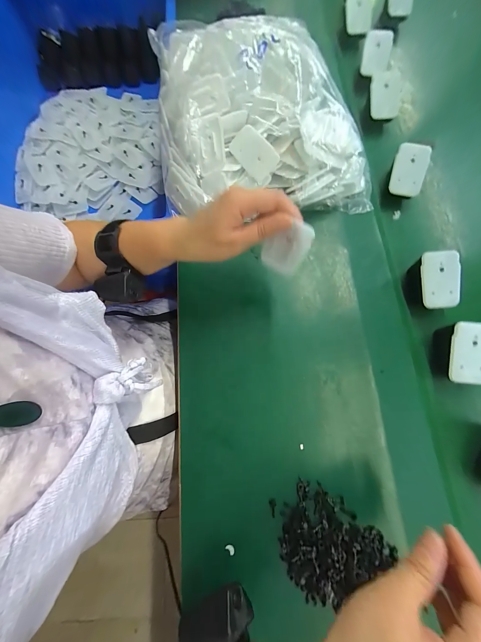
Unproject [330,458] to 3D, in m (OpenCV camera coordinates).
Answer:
(0.104, 0.160, 0.267)

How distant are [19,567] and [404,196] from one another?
1.712ft

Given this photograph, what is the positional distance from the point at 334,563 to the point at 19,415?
0.32m

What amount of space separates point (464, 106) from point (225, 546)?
112.3cm

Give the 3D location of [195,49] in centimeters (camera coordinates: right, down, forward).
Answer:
(-5.9, -35.6, 30.1)

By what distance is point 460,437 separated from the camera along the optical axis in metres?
0.28

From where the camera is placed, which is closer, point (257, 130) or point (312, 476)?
point (312, 476)

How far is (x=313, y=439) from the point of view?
277 mm

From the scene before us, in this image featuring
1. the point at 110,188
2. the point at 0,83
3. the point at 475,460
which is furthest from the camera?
the point at 0,83

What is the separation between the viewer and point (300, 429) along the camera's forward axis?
28.4cm

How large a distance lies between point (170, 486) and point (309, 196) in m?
0.50

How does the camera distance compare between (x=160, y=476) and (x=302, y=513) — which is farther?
(x=160, y=476)

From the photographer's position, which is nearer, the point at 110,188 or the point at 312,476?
the point at 312,476

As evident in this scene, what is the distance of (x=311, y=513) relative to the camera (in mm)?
257

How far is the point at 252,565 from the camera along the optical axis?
0.826 feet

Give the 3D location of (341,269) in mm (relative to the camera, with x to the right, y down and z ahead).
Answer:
(139, -71, 316)

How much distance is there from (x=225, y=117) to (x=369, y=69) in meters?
0.27

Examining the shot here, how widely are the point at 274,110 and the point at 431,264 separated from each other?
270 mm

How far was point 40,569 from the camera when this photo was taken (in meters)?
0.15

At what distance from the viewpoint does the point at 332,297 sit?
310mm

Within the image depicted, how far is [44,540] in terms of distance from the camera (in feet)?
0.50

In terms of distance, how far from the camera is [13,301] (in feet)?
0.54

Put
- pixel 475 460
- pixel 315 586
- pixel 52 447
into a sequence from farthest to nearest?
pixel 475 460
pixel 315 586
pixel 52 447
